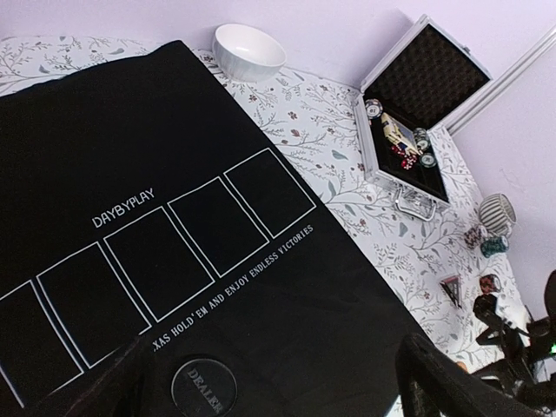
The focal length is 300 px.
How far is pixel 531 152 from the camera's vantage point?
0.600 metres

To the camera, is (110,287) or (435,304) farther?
(435,304)

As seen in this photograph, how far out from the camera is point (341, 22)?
459mm

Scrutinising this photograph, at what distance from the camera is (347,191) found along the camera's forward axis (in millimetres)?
432

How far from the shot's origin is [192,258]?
0.919 feet

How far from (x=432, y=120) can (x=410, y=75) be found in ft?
0.473

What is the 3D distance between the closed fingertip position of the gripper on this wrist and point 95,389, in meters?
0.060

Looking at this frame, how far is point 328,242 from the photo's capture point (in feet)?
1.157

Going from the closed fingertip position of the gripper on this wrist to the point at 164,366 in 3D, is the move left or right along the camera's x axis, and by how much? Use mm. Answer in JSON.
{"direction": "left", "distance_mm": 97}

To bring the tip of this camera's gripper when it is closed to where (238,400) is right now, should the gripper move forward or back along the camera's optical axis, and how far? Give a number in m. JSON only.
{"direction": "forward", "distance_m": 0.137}

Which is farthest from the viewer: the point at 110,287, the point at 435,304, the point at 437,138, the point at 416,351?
the point at 437,138

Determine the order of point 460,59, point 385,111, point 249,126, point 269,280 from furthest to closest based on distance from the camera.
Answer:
point 385,111
point 460,59
point 249,126
point 269,280

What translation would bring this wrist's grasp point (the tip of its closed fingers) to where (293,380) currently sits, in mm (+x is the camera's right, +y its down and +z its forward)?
(17, 123, 168)

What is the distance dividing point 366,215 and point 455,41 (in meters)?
0.369

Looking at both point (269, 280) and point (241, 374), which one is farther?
point (269, 280)

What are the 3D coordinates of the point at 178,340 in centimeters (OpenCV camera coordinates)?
(-8.7, 12.1, 23.6)

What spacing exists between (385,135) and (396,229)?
197mm

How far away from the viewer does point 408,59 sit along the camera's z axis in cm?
46.8

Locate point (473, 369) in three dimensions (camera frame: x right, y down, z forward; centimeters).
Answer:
(34.3, 28.4, 37.8)

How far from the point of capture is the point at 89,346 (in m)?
0.197

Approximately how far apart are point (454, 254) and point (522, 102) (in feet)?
1.782

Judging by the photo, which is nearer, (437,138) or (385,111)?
(385,111)

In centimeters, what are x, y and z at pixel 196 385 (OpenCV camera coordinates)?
(-6.9, 15.7, 22.0)

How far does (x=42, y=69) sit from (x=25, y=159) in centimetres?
16.4

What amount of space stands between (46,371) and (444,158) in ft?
2.777

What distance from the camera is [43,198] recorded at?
233 mm

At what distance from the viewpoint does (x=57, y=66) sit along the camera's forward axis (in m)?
0.309
